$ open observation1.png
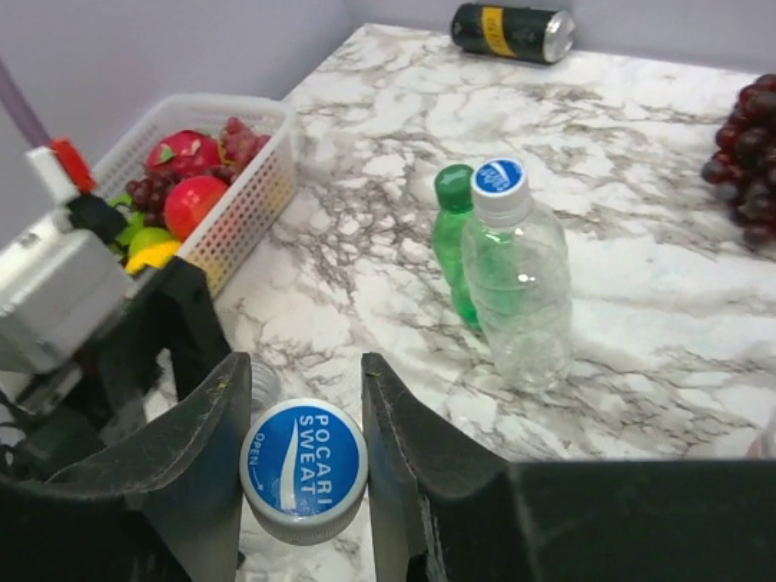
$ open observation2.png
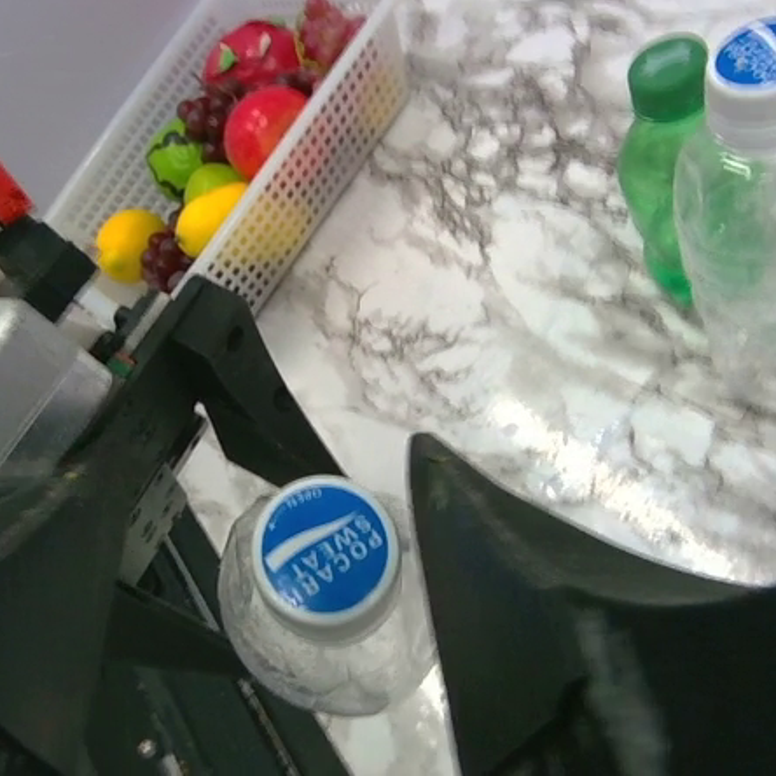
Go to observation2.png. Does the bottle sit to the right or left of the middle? Right.
